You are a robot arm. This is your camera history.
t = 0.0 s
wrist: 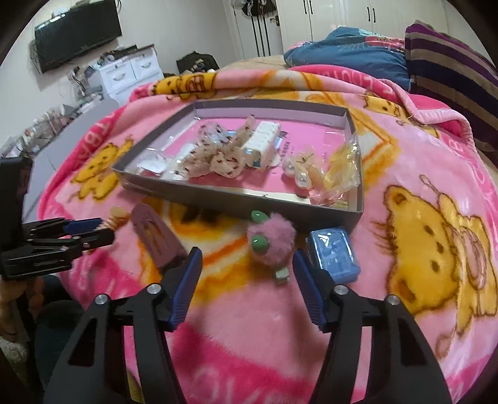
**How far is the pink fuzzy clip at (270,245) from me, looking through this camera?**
129 millimetres

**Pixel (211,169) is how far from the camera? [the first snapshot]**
193 millimetres

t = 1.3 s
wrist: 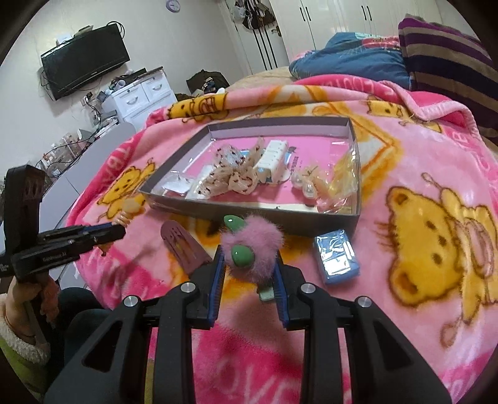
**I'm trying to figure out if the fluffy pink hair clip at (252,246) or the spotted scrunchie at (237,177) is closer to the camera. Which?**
the fluffy pink hair clip

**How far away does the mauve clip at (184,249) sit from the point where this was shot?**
208 millimetres

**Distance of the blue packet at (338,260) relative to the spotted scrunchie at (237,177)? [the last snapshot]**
143 millimetres

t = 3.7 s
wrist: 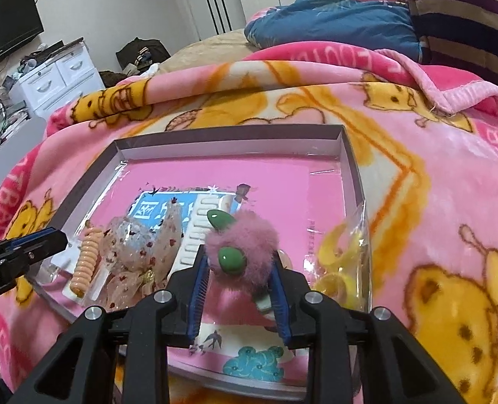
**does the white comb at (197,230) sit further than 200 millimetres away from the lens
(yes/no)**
no

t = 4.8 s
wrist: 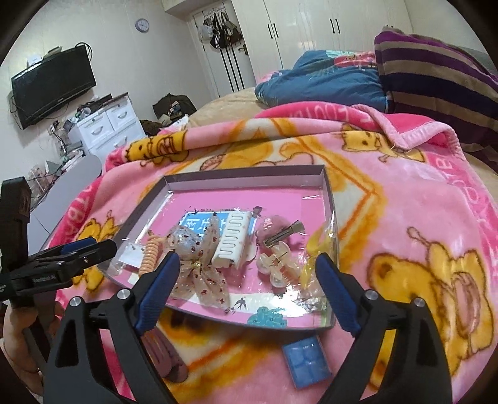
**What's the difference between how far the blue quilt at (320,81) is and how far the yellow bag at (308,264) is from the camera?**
285 millimetres

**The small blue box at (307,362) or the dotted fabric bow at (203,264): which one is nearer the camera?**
the small blue box

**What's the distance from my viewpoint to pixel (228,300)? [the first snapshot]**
134 millimetres

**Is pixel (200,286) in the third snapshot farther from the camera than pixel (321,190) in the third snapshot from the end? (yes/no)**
no

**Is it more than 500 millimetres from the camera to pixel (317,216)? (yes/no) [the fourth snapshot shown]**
no

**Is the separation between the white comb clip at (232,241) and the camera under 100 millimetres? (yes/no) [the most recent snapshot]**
no

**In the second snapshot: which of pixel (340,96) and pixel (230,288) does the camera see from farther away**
pixel (340,96)

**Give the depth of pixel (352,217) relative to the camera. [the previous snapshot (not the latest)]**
142 millimetres

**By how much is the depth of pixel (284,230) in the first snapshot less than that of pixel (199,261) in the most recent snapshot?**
67 millimetres

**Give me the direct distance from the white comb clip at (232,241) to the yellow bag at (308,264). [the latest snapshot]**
81 millimetres

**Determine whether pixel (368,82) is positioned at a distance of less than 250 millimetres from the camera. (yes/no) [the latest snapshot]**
no

